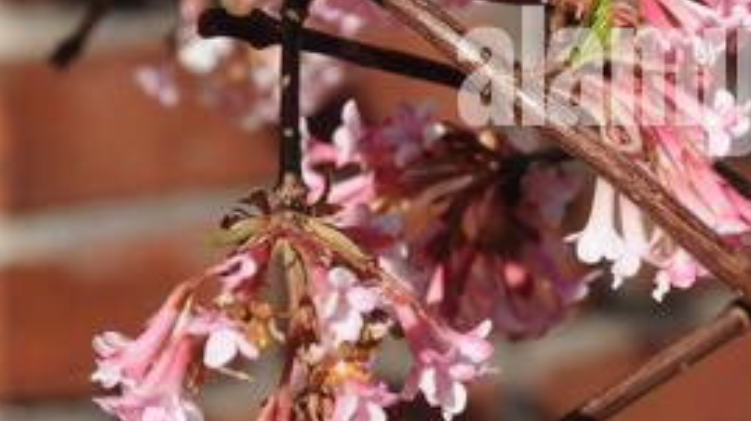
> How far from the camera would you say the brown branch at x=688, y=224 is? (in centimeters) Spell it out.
forty-six centimetres
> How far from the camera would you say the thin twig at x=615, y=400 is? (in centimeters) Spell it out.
fifty-one centimetres
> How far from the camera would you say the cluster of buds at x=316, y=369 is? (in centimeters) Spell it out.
forty-eight centimetres
